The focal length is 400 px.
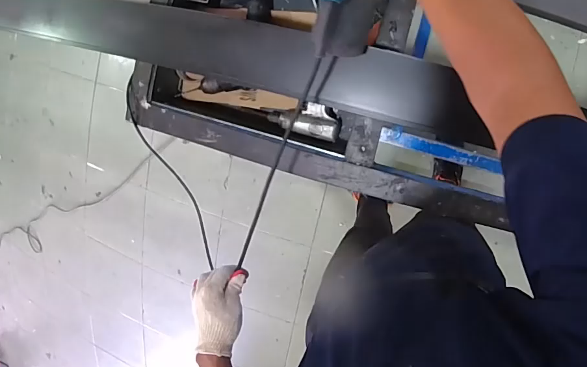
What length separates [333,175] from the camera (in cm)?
69.5

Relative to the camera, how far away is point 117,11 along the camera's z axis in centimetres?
67.3

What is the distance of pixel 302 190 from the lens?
59.75 inches

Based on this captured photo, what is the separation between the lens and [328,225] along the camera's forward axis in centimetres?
151.6

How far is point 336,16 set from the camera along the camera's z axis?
49.6 centimetres

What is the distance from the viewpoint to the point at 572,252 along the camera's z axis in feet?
0.64

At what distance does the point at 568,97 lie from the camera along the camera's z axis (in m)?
0.24

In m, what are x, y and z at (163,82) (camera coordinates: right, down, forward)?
(-0.295, -0.213, 0.836)

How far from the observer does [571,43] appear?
1141mm

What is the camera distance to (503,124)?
274 mm
